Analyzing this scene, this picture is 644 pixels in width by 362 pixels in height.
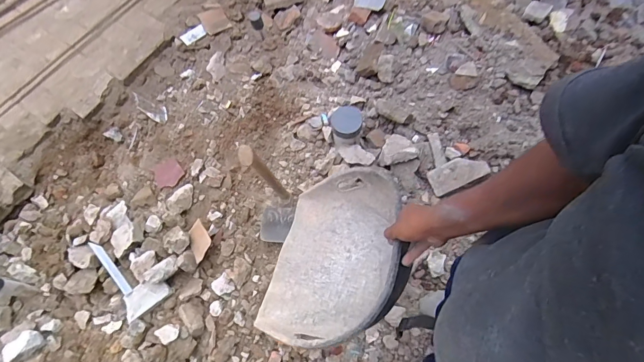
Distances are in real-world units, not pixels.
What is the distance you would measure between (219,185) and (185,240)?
24.9 centimetres

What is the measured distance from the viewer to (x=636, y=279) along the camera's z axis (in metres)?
0.191

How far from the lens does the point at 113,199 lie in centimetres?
149.8

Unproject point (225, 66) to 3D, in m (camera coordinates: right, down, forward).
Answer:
(-0.434, -0.517, 1.698)

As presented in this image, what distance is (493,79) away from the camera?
1552 mm

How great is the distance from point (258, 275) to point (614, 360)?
1246mm

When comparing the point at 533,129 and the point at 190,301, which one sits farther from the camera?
the point at 533,129

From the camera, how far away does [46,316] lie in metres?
1.395

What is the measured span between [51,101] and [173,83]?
488mm

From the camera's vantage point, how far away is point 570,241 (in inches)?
9.47

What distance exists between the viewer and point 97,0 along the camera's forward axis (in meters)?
1.822

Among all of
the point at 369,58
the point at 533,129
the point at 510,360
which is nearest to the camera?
the point at 510,360

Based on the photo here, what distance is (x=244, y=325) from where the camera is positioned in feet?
4.389

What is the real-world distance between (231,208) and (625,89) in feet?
4.374

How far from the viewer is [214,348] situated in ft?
4.254

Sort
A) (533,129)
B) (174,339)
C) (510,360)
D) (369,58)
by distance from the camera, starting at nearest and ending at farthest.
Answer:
1. (510,360)
2. (174,339)
3. (533,129)
4. (369,58)

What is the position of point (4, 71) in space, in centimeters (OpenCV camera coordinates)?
(-139.4, -48.0, 165.2)

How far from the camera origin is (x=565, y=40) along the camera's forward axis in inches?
64.02

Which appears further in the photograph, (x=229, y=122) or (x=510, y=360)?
(x=229, y=122)

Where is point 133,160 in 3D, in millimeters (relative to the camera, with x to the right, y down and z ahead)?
(-789, -84, 1579)

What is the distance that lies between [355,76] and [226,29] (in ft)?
2.163

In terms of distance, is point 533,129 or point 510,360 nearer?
point 510,360

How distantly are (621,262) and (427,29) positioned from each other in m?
1.698
